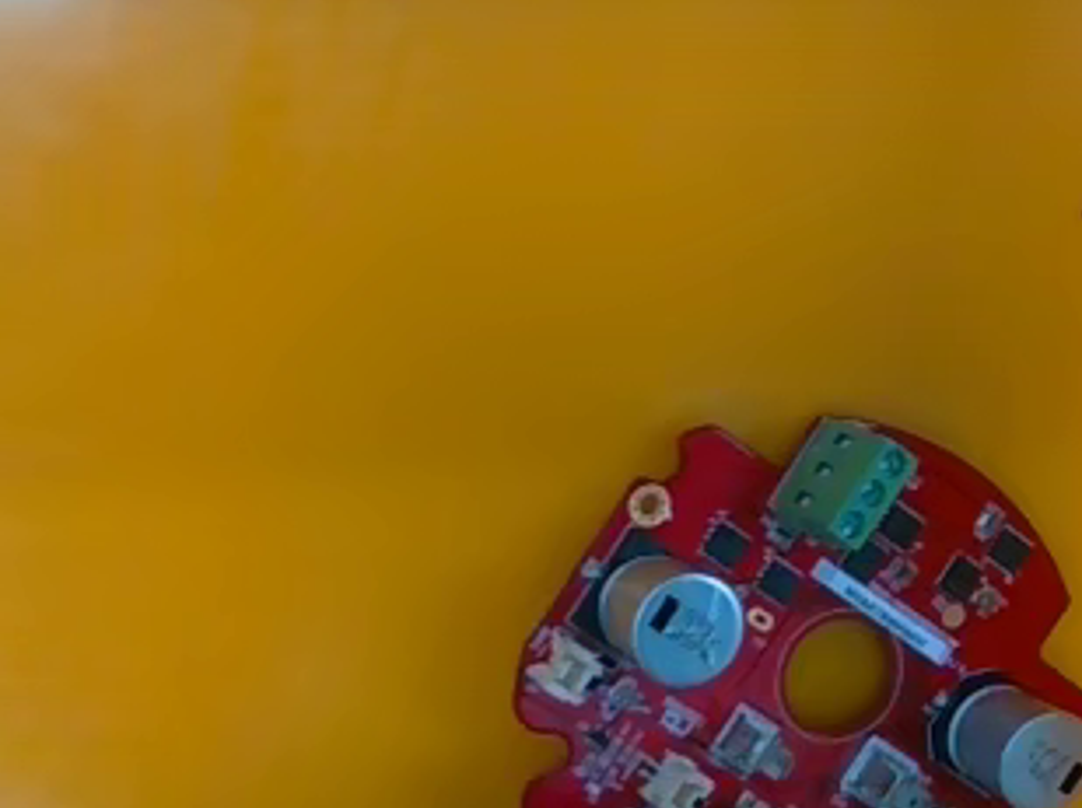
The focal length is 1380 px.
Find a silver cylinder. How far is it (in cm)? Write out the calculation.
Pixel: (999, 739)
Endpoints: (994, 794), (1041, 700)
Span in pixels = sqrt((1041 - 994)**2 + (794 - 700)**2) = 105 px
True span ~ 1.6 cm
Distance from the camera = focal length * true span / span in pixels = 1380 * 1.6 / 105 = 21.0 cm
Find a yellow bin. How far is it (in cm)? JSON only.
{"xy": [96, 229], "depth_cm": 18.5}
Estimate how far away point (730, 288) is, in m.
0.196
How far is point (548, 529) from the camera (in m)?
0.205
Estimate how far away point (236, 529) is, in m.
0.201
